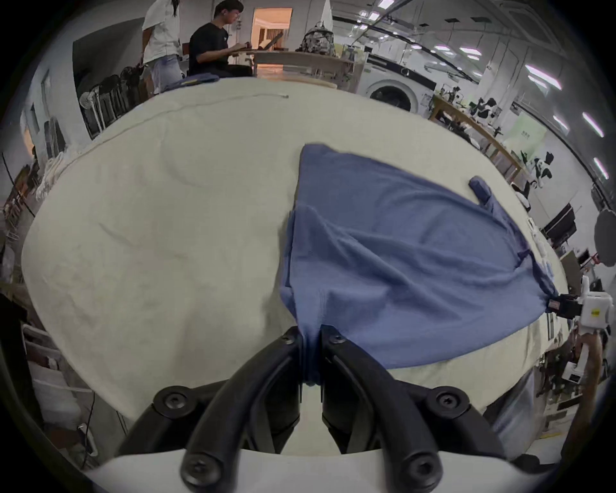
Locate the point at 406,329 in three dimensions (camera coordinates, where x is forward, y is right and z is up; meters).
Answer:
(0.158, 0.101, -0.085)

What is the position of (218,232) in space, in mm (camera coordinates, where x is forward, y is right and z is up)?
(176, -93, 15)

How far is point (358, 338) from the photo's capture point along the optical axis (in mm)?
149

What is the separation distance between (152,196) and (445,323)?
0.404 meters

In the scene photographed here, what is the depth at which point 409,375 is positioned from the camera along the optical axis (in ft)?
0.475

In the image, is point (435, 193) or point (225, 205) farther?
point (435, 193)

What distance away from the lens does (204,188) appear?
200mm

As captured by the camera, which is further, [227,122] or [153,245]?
[227,122]

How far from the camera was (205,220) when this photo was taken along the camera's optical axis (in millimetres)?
179

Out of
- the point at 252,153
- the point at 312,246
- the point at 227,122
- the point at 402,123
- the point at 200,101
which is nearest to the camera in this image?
the point at 312,246

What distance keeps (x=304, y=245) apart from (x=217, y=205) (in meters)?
0.112

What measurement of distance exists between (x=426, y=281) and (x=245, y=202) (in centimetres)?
23.5

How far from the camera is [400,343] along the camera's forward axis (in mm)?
151

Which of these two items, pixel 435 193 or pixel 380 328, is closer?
pixel 380 328

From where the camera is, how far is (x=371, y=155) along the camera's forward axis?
30.5 cm

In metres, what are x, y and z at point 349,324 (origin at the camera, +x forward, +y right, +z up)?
(0.151, 0.036, -0.069)

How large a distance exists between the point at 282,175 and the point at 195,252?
0.483ft

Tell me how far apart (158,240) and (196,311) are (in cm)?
9.3

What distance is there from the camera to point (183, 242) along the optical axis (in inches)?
6.40

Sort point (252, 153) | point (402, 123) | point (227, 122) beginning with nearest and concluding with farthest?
point (252, 153)
point (227, 122)
point (402, 123)

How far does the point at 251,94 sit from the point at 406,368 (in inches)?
28.25

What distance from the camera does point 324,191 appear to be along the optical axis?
218mm

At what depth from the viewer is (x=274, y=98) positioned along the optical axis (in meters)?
0.413
